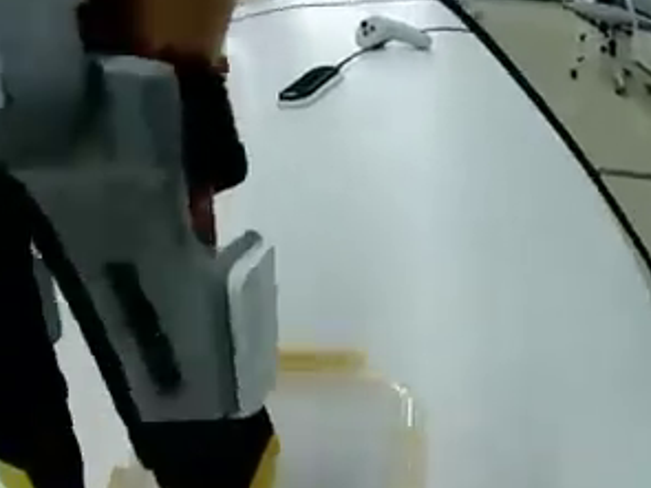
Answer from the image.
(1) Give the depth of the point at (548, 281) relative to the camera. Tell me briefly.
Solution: Close to 0.293 meters.
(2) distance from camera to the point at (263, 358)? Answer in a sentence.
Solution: The depth is 0.086 meters.
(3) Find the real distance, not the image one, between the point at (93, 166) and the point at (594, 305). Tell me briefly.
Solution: About 0.298 meters apart.
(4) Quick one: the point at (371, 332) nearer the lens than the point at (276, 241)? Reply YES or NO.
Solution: YES
